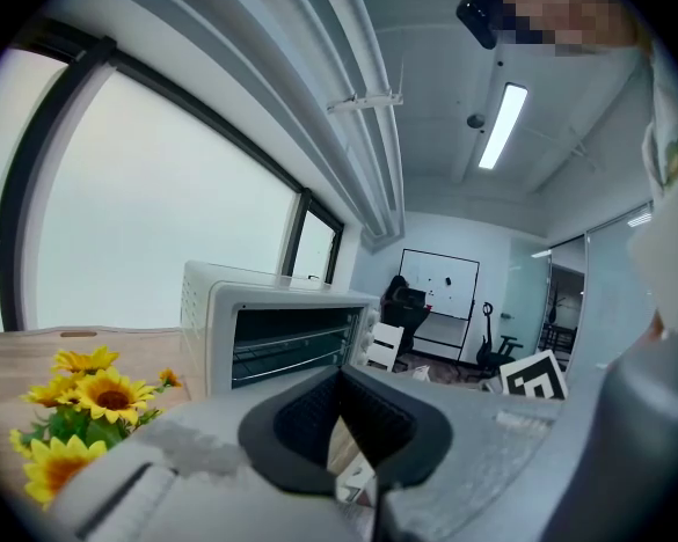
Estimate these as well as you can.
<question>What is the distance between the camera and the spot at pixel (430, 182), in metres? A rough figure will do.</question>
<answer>2.92 m</answer>
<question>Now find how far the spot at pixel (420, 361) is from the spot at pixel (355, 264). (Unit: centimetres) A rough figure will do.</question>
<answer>182 cm</answer>
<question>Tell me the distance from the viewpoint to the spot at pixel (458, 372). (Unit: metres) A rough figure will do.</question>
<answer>2.11 m</answer>
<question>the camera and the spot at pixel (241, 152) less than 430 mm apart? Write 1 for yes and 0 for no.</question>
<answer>0</answer>
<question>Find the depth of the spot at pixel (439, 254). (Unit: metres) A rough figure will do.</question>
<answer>2.58 m</answer>
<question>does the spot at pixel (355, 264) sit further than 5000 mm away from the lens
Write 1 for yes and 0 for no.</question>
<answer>0</answer>
